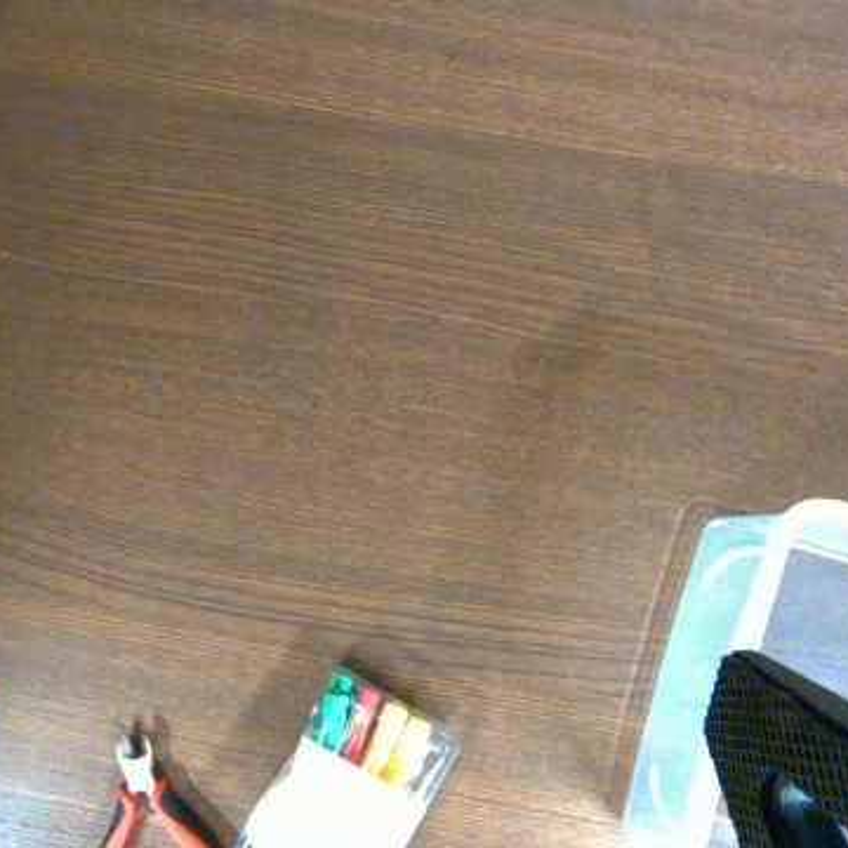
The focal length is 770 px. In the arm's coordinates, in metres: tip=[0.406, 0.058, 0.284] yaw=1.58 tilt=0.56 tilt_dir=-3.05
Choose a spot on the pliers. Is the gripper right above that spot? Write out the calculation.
Pliers: pixel (144, 792)
Going straight down, the gripper lands at: (381, 552)
Gap right in the image ~ -0.116 m
Gap up in the image ~ -0.118 m
Image right, in the arm's axes = (cos(yaw), sin(yaw)) = (cos(1.58), sin(1.58)) = (-0.009, 1.000)
Image up, in the arm's axes = (-sin(yaw), cos(yaw)) = (-1.000, -0.009)
Move = gap right * image right + gap up * image up = -0.116 * (-0.009, 1.000) + (-0.118) * (-1.000, -0.009) = (0.119, -0.115) m
Target = tip + move = (0.406, 0.058) + (0.119, -0.115) = (0.525, -0.057) m
Distance to move = sqrt(0.119**2 + (-0.115)**2) = 0.165 m
Lined up (within 0.02 m)? 0.165 >= 0.02, so no
